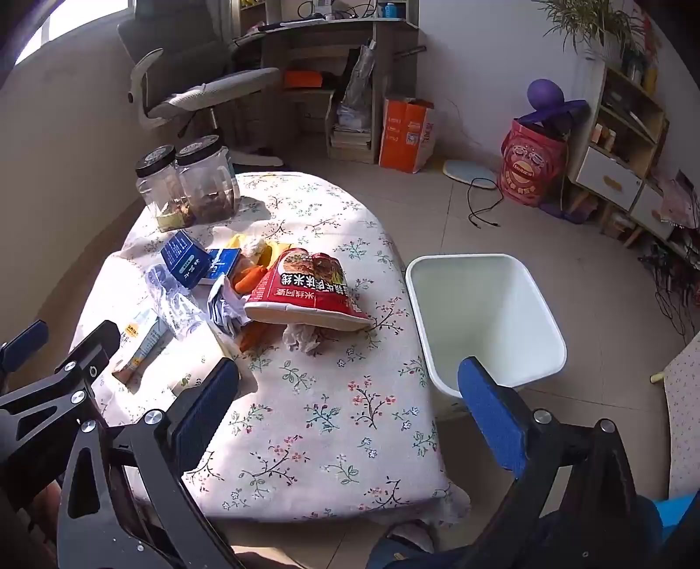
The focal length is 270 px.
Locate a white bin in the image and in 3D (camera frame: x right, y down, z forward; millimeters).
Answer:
(486, 314), at (274, 58, 491)

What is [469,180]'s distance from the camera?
108.6cm

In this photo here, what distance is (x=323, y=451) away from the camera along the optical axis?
24.0cm

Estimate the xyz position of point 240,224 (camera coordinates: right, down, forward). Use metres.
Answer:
(-0.198, -0.112, 0.453)

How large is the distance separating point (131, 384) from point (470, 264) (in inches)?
21.96

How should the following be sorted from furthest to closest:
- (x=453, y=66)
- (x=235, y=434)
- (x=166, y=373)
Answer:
(x=453, y=66)
(x=166, y=373)
(x=235, y=434)

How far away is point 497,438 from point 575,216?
141.0cm

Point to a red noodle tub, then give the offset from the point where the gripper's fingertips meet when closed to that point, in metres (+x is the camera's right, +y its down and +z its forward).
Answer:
(311, 288), offset (-0.041, -0.034, 0.153)

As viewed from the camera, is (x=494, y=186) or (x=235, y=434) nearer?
(x=235, y=434)

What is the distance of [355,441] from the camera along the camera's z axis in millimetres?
246

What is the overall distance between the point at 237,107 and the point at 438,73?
1053 mm

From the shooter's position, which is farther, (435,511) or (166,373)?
(166,373)

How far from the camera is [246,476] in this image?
0.707 ft

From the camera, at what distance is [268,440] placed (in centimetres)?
24.4

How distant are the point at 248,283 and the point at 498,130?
137.4cm

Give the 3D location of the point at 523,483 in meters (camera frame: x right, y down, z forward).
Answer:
(0.044, 0.050, 0.043)

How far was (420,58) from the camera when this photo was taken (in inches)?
36.26

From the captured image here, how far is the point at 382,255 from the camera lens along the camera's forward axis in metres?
0.414

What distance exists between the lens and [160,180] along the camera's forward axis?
15.14 inches
